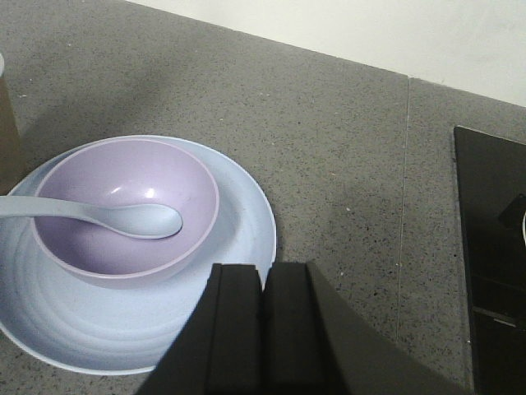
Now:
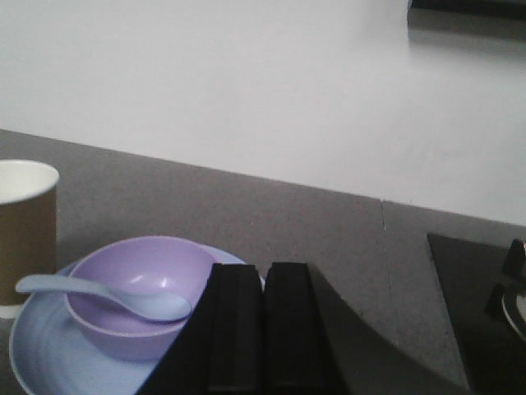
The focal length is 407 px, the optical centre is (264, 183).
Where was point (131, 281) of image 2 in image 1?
[112, 192]
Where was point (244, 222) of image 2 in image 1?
[246, 105]
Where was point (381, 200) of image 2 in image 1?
[409, 78]
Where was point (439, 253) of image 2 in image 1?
[464, 154]
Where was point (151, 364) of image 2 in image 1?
[137, 287]
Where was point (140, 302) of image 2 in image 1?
[122, 218]
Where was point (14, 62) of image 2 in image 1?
out of view
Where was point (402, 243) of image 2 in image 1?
[424, 138]
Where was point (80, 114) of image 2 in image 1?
out of view
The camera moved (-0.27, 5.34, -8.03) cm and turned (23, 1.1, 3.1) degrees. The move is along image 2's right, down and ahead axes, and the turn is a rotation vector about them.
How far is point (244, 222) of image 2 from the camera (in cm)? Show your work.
Same point in image 1: (246, 105)
Lens distortion: small
With the camera's turn undone = (246, 105) rotated by (-23, -1.1, -3.1) degrees = (238, 272)
Shift in y = 272 - 222 = 50 px
Pixels from centre = 272 - 183 = 89 px
Depth = (focal length * move down - pixels from centre * move ahead) / shift = (407 * 5.34 - 89 * (-8.03)) / 50 = (2173.38 - (-714.67)) / 50 = 2888.05 / 50 = 57.8 cm
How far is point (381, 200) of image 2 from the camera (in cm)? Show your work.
Same point in image 1: (409, 78)
Lens distortion: small
With the camera's turn undone = (409, 78) rotated by (-23, -1.1, -3.1) degrees = (395, 237)
Shift in y = 237 - 200 = 37 px
Pixels from centre = 237 - 183 = 54 px
Depth = (focal length * move down - pixels from centre * move ahead) / shift = (407 * 5.34 - 54 * (-8.03)) / 37 = (2173.38 - (-433.62)) / 37 = 2607 / 37 = 70.5 cm
